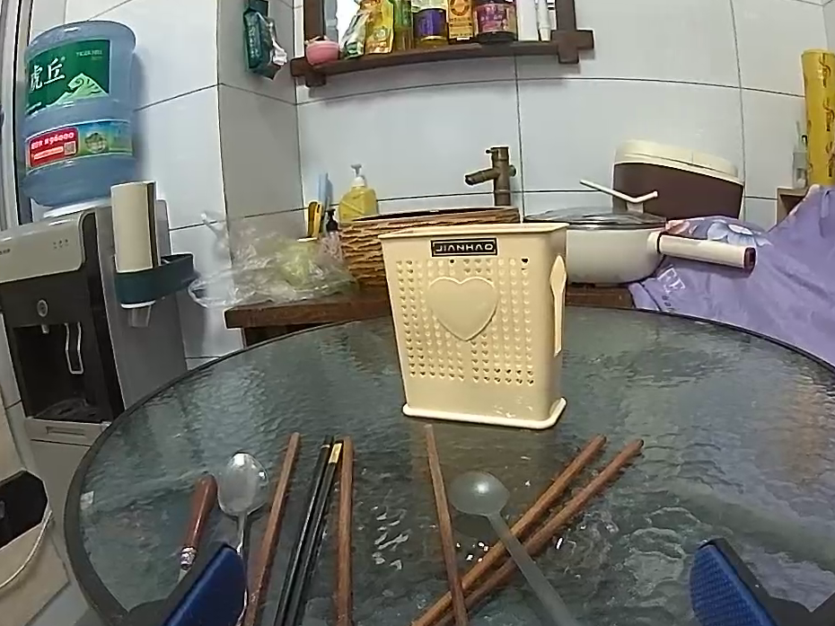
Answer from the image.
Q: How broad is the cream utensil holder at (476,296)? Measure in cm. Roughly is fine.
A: around 14 cm
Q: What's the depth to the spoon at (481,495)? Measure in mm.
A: around 330 mm
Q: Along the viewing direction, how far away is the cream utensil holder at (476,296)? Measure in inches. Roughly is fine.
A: around 16 in
